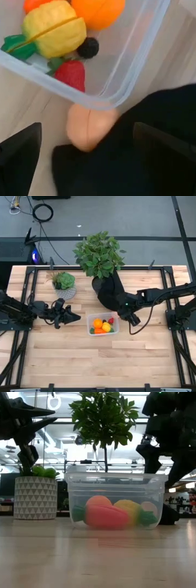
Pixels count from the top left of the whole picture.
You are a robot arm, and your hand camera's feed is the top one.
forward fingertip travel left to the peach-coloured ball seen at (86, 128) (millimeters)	37
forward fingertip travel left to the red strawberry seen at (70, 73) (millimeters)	70
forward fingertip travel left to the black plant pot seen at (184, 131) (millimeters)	24
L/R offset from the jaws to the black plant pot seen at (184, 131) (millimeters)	right: 76
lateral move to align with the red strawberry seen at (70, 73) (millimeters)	left: 14
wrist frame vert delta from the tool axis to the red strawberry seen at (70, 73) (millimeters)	up: 20
